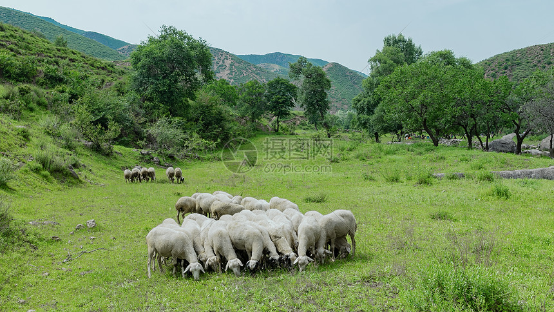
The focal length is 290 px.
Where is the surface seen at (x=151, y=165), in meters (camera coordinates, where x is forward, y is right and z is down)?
(24.12, -10.33, 0.82)

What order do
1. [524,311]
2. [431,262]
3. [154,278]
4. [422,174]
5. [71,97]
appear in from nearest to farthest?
1. [524,311]
2. [431,262]
3. [154,278]
4. [422,174]
5. [71,97]

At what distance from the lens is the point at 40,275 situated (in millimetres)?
6570

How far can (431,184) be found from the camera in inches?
631

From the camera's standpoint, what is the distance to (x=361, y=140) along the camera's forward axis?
1522 inches

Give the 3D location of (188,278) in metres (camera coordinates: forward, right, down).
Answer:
(6.66, -2.01, 2.78)

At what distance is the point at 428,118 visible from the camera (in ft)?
97.5

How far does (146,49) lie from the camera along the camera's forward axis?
34.1 m

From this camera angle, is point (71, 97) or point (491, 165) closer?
point (491, 165)

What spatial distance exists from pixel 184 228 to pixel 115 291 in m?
2.34

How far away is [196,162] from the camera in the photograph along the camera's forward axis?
94.8 feet

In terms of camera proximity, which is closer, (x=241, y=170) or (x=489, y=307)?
(x=489, y=307)

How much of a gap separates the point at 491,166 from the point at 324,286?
1880cm

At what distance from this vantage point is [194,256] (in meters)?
6.89

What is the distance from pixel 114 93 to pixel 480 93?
3670 centimetres

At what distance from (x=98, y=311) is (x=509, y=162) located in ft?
78.1

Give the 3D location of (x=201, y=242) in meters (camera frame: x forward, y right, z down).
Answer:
(7.68, -1.96, 2.26)

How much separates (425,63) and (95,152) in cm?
3119

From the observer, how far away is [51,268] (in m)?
6.98

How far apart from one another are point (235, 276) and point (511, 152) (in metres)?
34.0

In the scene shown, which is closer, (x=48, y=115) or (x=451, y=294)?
(x=451, y=294)

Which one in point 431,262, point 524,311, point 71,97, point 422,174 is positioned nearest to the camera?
point 524,311

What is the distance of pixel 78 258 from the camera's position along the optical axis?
24.9 ft
